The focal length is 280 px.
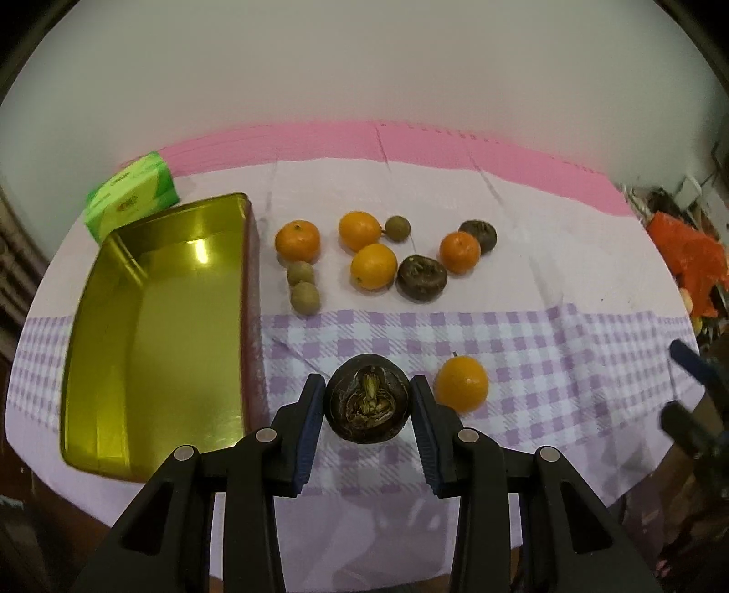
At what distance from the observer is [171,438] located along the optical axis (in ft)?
0.50

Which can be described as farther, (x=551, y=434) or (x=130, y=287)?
(x=130, y=287)

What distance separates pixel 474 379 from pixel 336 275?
14.2cm

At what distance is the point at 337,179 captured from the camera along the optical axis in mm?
324

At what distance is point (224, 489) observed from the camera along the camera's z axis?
61mm

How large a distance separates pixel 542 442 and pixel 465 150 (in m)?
0.45

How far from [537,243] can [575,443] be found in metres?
0.23

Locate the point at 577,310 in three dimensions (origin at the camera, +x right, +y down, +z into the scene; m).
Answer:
(0.216, 0.002, 0.227)

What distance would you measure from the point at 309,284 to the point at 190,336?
11.0cm

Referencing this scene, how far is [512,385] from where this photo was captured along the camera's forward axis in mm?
198

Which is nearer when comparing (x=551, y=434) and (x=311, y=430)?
(x=311, y=430)

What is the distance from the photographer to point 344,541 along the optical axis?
0.13 metres

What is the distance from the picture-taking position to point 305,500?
0.14 m

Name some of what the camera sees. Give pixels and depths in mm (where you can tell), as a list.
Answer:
- gold tin [149,319]: 202 mm
- dark brown mangosteen [366,404]: 101 mm
- green box [132,195]

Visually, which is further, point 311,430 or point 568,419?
point 568,419

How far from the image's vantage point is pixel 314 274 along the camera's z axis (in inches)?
9.46

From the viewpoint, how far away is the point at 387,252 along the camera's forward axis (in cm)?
22.4

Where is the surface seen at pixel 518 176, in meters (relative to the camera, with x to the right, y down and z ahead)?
(0.258, -0.222, 0.384)
